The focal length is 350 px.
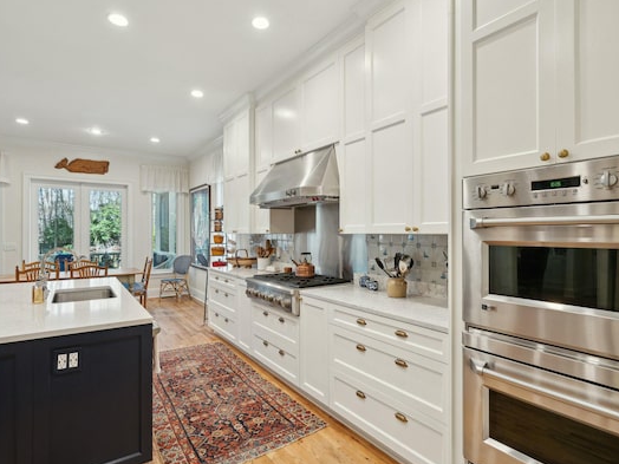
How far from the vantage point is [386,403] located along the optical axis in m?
2.07

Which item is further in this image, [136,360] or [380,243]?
[380,243]

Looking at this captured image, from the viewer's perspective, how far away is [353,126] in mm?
2747

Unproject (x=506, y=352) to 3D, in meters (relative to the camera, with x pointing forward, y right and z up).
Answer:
(1.42, 0.79, -0.48)

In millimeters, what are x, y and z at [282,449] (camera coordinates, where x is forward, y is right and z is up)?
(2205, -165, -1350)

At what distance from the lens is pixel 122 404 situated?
6.09 ft

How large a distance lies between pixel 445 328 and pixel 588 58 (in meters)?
1.22

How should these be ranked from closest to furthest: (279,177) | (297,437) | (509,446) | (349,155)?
1. (509,446)
2. (297,437)
3. (349,155)
4. (279,177)

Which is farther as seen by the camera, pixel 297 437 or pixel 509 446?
pixel 297 437

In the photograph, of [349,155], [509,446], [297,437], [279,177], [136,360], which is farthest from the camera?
[279,177]

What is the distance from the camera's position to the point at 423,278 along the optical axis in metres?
2.54

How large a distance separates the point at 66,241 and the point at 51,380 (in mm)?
5652

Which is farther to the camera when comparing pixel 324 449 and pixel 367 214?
pixel 367 214

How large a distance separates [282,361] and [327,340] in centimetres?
73

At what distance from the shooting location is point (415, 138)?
2.21 m

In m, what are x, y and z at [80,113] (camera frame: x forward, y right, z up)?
(4.68, -3.06, 1.58)

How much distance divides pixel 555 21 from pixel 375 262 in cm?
201

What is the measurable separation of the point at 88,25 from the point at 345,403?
335 centimetres

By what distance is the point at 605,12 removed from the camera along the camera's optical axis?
1.15 m

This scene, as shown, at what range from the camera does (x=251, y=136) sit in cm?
416

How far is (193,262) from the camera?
7.11 m

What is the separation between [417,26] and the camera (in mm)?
2194

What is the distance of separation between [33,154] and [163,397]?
5.43 metres
